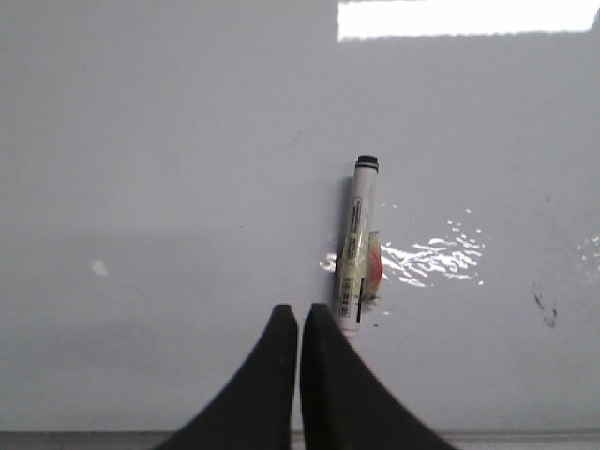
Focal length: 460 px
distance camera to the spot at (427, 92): 327 mm.
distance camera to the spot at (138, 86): 319 mm.
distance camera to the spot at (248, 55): 325 mm.
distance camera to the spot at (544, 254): 317 mm.
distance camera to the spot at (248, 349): 303 mm.
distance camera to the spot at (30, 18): 321 mm.
